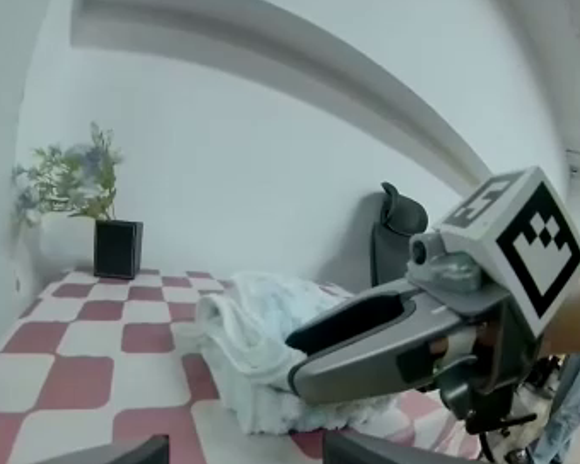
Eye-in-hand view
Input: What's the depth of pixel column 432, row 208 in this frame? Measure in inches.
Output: 50.5 in.
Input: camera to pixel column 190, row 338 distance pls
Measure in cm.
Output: 29.1 cm.
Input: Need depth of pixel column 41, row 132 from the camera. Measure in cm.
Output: 46.1 cm.
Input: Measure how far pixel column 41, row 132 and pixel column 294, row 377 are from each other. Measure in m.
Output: 0.753 m.
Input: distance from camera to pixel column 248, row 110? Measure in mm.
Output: 756 mm.
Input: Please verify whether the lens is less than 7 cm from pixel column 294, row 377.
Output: Nope.
